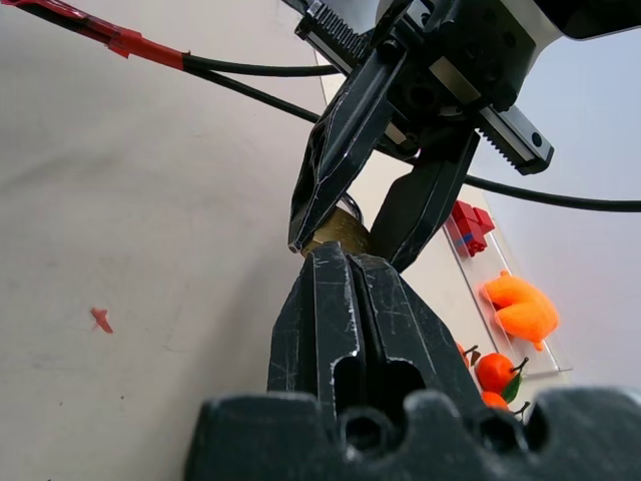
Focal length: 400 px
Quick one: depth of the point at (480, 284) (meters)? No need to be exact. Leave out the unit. 0.50
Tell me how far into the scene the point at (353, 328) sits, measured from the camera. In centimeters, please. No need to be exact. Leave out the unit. 6
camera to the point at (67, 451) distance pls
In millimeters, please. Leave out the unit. 152
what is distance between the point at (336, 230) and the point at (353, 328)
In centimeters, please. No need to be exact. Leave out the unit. 7
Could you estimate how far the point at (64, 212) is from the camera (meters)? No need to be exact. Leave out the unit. 0.20
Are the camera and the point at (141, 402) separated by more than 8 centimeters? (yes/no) Yes.
